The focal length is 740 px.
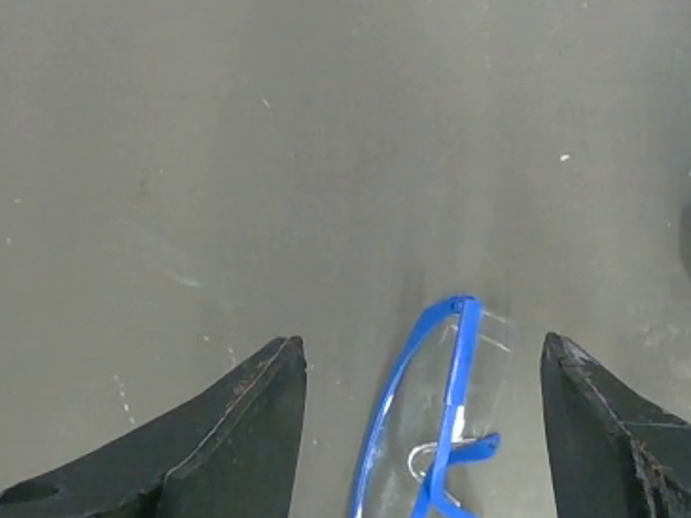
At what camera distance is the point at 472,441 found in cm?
33.5

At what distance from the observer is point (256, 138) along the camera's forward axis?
35.3cm

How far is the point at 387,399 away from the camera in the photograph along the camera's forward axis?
0.336 metres

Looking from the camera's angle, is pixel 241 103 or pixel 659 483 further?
pixel 241 103

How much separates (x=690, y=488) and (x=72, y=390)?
31.5 centimetres

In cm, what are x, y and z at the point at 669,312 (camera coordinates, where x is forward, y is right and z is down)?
(34.1, 15.5, 2.6)

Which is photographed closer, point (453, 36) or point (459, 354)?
point (459, 354)

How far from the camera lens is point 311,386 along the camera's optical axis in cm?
34.0

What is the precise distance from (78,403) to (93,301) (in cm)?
4.6

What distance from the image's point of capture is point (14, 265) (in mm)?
348

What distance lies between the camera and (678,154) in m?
0.349

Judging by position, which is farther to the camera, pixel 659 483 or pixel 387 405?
pixel 387 405

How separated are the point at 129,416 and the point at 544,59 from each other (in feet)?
0.844

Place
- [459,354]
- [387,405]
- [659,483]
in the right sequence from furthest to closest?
1. [387,405]
2. [459,354]
3. [659,483]

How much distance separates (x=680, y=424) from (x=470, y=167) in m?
0.265

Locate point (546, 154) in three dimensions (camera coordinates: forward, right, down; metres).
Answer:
(0.350, 0.097, -0.051)

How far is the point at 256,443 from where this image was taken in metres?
0.110

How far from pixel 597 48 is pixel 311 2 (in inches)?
5.59

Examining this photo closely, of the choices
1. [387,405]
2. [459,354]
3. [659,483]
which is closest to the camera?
[659,483]

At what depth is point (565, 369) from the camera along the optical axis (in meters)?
0.119

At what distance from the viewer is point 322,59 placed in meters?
0.357

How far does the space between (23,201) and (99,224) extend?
0.118ft

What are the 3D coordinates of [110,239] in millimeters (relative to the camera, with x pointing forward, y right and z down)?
(349, -107, -9)
